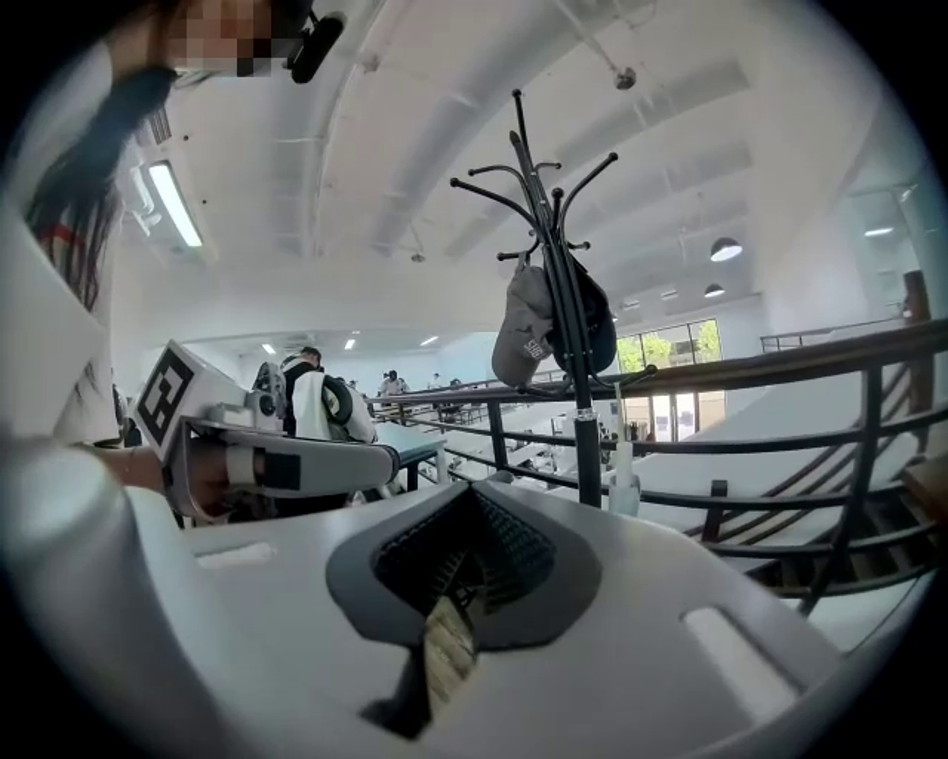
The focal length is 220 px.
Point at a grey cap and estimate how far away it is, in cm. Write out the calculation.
Pixel: (522, 346)
Endpoints: (514, 386), (540, 269)
Size in the image = √((540 − 514)² + (386 − 269)²) = 120 px
True size ≈ 26.7 cm
Depth = focal length × true size ÷ size in the image = 220 × 26.7 ÷ 120 = 49.0 cm
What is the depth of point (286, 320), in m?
3.14
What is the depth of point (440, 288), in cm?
447.2
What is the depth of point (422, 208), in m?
2.81
